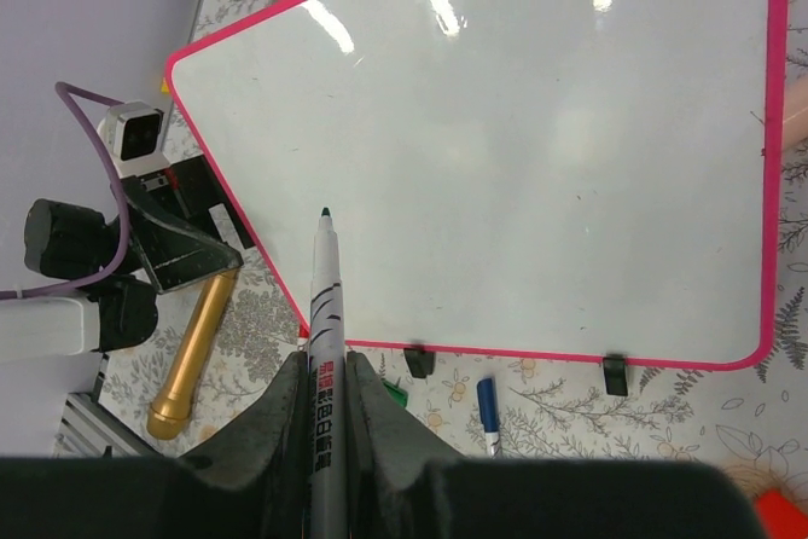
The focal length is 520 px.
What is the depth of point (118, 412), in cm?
75.0
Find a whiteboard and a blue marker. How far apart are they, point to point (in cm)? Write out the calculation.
Whiteboard: pixel (523, 139), depth ≈ 28.2 cm
Blue marker: pixel (487, 392), depth ≈ 41.6 cm
Gap across the image ≈ 16.3 cm
Depth gap = 41.6 - 28.2 = 13.4 cm
Distance = √(gap across the image² + depth gap²) = √(16.3² + 13.4²) = 21.1 cm
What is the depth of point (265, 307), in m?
0.59
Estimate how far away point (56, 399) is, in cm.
83.7
